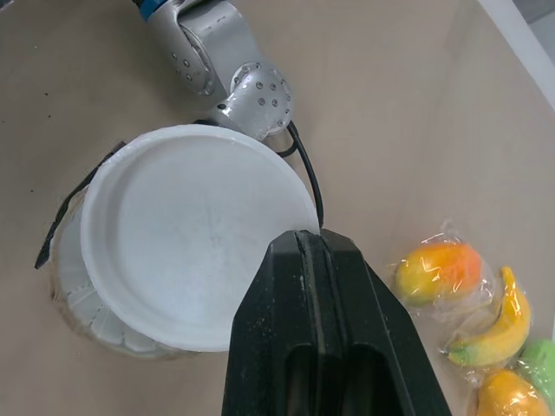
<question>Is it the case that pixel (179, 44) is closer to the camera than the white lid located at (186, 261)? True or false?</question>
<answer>false</answer>
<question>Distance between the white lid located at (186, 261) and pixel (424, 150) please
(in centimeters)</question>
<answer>I get 37.6 centimeters.</answer>
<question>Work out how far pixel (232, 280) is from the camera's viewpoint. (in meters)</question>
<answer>0.108 meters from the camera.</answer>
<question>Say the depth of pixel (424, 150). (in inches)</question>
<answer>About 16.1 inches.</answer>
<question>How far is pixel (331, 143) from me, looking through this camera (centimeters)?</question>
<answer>Around 33.8 centimeters.</answer>
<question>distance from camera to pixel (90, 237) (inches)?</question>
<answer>Around 3.6 inches.</answer>
